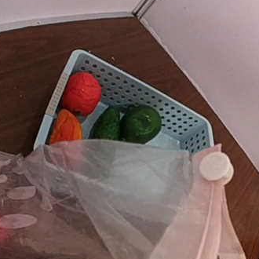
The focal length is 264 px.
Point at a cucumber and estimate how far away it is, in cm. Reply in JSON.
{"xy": [107, 125], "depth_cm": 40.7}
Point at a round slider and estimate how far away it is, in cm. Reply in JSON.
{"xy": [217, 168], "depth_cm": 9.6}
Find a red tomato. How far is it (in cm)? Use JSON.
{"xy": [82, 92], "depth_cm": 38.4}
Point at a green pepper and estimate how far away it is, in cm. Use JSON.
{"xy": [140, 123], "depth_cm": 43.5}
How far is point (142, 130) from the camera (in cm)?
43.6
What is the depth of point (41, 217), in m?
0.155
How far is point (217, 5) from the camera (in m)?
0.662
